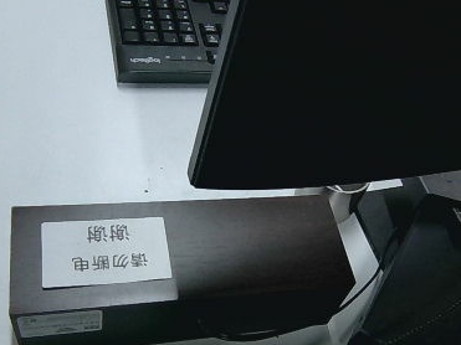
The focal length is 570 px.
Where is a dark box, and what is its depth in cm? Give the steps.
Position in the image: (180, 273)
Opposite edges: (10, 283), (350, 270)
Size in the image = √((350 - 10)² + (283 - 270)²) = 340 px
Actual size ≈ 22.5 cm
Depth = focal length · actual size / size in the image = 570 · 22.5 / 340 = 37.7 cm
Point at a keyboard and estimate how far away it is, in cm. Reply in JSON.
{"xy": [168, 14], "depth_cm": 61.2}
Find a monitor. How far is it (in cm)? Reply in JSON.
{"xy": [428, 52], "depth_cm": 28.7}
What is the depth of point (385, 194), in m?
0.53
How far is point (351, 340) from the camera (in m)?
0.42
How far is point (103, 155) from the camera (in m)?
0.51
